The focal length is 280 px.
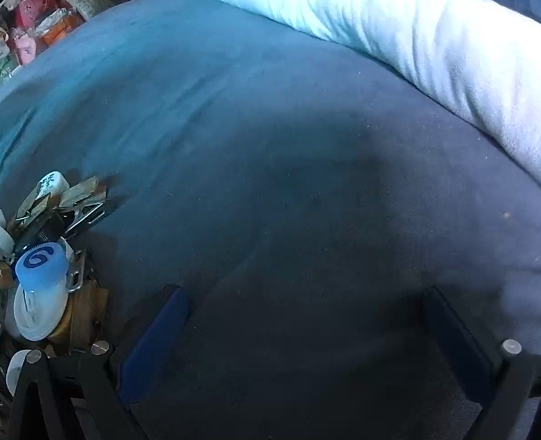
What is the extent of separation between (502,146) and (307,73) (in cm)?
17.9

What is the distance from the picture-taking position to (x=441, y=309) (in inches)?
3.22

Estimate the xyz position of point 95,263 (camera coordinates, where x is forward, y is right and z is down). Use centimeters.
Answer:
(12.7, -9.5, 2.4)

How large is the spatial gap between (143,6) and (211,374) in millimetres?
1035

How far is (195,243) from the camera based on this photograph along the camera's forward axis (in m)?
0.130

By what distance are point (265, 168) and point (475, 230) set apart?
0.399ft

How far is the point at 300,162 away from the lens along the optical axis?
15.7 centimetres

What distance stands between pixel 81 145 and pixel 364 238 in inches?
9.15

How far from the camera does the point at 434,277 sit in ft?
0.347

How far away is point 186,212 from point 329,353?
9.7cm

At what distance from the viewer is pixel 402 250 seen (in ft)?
0.381

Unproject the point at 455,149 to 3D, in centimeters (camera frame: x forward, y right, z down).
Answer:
(15.4, 12.4, -4.7)

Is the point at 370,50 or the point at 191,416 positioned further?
the point at 370,50

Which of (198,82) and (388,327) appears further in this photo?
(198,82)

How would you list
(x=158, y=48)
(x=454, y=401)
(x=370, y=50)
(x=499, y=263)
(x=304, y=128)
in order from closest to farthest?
1. (x=454, y=401)
2. (x=499, y=263)
3. (x=304, y=128)
4. (x=370, y=50)
5. (x=158, y=48)

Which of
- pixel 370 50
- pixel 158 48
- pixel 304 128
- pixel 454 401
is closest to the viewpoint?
pixel 454 401

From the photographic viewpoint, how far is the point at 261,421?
0.082 meters

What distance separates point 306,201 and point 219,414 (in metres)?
0.106

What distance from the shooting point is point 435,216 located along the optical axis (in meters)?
0.125

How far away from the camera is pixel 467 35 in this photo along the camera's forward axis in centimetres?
13.2

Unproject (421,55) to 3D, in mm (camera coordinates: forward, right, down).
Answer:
(172, 118, -133)

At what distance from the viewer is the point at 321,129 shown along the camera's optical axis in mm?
175

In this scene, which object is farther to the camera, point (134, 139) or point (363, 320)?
point (134, 139)
